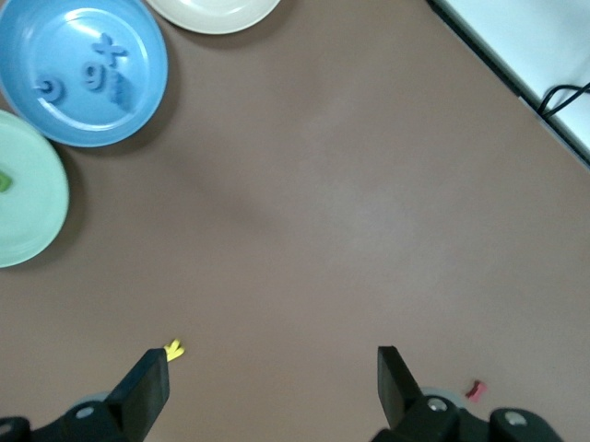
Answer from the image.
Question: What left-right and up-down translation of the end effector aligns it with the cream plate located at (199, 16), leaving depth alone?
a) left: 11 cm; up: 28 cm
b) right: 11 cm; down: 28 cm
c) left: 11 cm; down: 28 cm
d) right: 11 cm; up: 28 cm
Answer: a)

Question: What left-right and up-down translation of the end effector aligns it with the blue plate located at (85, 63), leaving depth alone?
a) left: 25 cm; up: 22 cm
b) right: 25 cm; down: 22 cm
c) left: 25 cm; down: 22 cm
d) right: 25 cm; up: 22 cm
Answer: a)

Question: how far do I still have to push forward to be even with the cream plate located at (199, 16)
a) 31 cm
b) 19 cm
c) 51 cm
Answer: a)

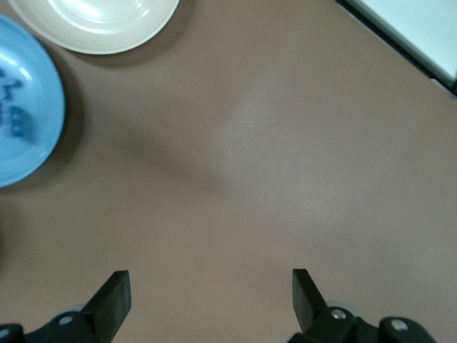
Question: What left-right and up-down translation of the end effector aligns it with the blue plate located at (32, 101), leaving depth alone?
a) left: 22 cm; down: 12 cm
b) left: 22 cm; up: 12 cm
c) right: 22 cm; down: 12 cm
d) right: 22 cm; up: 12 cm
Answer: b)

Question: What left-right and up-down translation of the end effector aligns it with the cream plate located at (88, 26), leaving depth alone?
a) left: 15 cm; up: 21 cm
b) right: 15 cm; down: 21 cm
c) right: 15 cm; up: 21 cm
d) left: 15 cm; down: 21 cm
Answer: a)

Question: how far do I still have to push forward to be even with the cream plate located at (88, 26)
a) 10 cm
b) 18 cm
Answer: b)

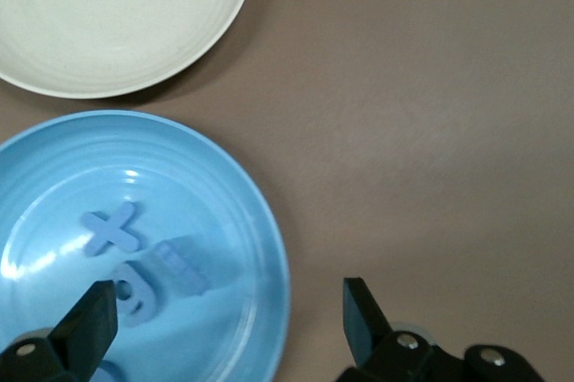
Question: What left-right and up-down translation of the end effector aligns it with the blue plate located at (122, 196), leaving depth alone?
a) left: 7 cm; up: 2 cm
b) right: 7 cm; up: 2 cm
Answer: a)

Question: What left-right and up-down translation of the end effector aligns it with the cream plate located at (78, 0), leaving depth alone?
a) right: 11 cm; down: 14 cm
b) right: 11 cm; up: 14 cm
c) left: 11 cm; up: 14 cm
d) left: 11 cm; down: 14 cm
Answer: c)

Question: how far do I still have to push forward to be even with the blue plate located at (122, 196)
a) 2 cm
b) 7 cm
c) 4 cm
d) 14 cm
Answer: b)

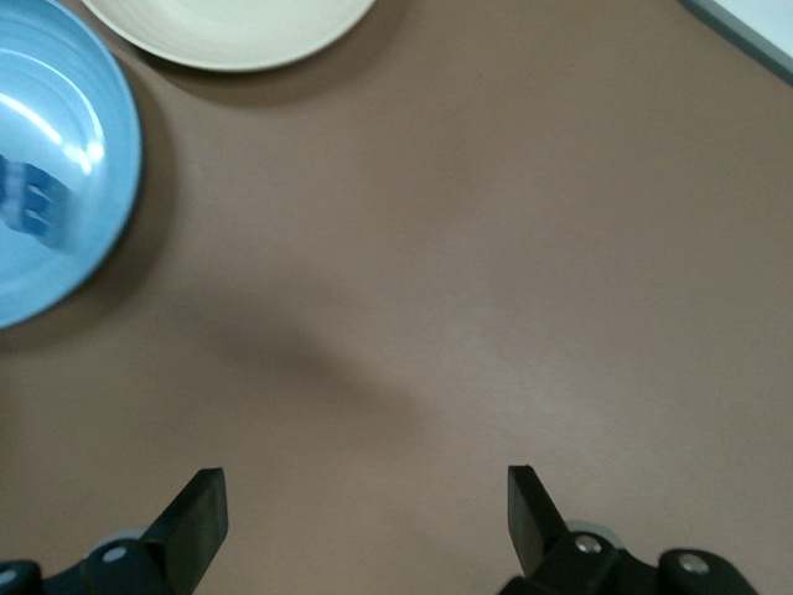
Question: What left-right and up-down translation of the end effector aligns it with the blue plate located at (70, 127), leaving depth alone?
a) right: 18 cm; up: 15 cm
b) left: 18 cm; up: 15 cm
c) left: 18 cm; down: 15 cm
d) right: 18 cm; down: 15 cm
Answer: b)

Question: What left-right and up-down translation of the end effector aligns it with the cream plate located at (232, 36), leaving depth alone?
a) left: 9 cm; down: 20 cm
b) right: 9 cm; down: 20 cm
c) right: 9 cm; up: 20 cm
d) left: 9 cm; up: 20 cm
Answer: d)

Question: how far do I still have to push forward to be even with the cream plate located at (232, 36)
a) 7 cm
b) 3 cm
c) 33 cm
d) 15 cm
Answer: d)

